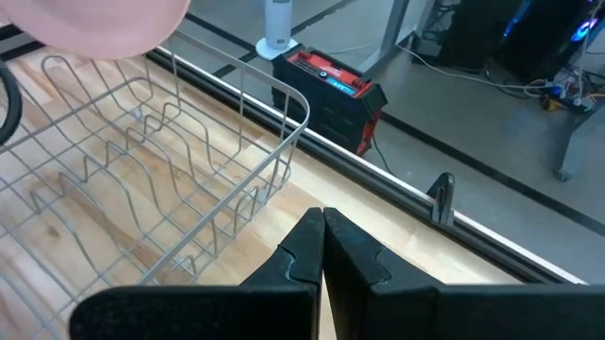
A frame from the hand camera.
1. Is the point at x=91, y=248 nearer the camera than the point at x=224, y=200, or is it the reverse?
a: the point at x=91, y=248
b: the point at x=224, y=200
b
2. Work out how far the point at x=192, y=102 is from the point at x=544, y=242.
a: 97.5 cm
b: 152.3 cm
b
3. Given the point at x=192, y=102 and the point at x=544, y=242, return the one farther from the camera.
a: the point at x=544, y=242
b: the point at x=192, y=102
a
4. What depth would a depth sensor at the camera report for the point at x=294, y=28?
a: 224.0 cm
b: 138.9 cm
a
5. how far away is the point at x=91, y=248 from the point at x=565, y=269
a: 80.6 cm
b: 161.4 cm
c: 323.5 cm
b
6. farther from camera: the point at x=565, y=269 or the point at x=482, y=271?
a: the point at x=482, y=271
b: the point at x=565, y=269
b
